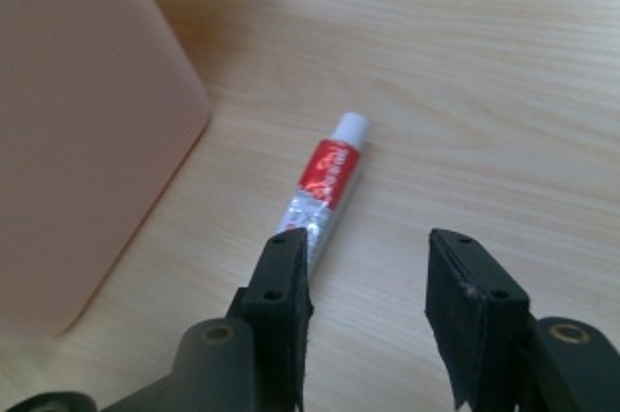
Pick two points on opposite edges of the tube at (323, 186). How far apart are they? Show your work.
Real size ≈ 2.2 cm
Opposite edges: (301, 176), (347, 198)
Size in pixels = √((347 − 301)² + (198 − 176)²) = 51 px
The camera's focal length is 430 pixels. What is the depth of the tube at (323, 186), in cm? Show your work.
Depth = focal length × real size / size in pixels = 430 × 2.2 / 51 = 18.5 cm
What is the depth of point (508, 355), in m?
0.075
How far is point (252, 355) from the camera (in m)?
0.067
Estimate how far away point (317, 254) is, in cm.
17.6
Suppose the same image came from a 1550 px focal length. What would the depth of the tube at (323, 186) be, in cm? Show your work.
Depth = focal length × real size / size in pixels = 1550 × 2.2 / 51 = 66.9 cm
